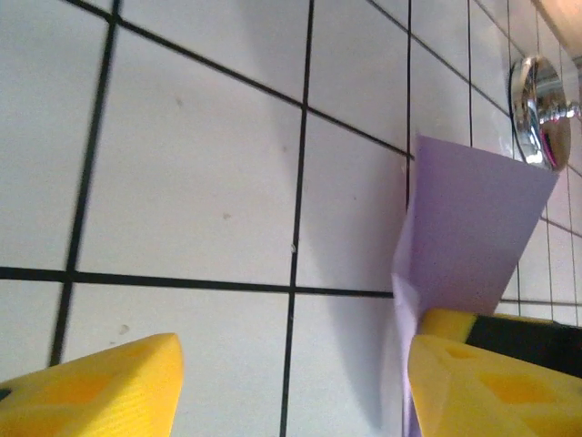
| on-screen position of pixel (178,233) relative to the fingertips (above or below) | Above. |
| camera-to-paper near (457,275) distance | 20.9 centimeters. |
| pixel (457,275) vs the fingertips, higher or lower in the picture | Higher. |
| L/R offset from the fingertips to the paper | Right by 9.6 centimeters. |
